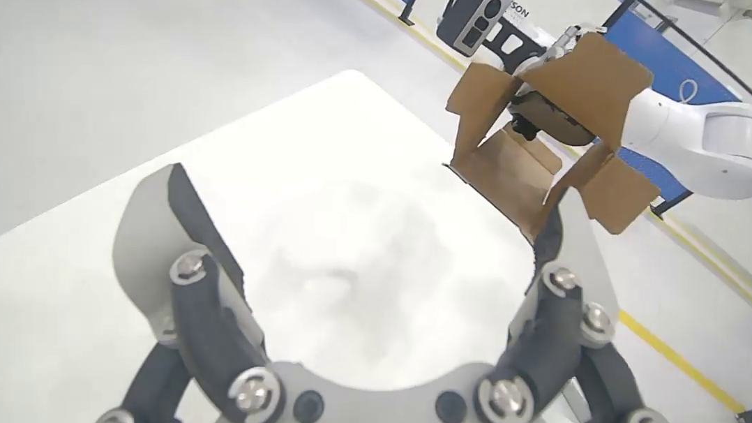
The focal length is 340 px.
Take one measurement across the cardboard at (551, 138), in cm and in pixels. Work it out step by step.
Physical size ~ 10.0 cm
Edges: (454, 147), (622, 132)
Apparent size = sqrt((622 - 454)**2 + (147 - 132)**2) = 169 px
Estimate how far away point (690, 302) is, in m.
2.103
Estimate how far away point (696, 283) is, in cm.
231.5
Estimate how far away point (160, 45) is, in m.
1.394
